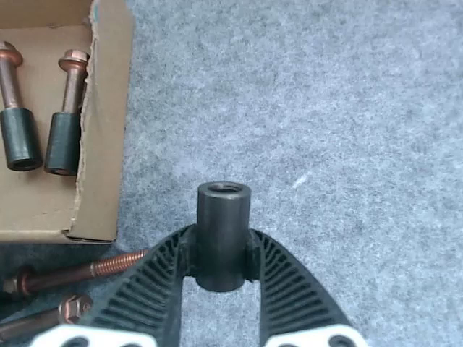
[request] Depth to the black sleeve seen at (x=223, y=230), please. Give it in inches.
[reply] Roughly 4.2in
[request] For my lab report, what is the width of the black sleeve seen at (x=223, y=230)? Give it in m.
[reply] Roughly 0.018m
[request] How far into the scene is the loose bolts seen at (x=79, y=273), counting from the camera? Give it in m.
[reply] Roughly 0.175m
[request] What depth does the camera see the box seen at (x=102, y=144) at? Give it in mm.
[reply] Roughly 168mm
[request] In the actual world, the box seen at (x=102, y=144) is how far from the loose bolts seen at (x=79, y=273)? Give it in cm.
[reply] Roughly 7.0cm
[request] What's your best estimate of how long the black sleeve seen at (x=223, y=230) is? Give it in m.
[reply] Roughly 0.038m
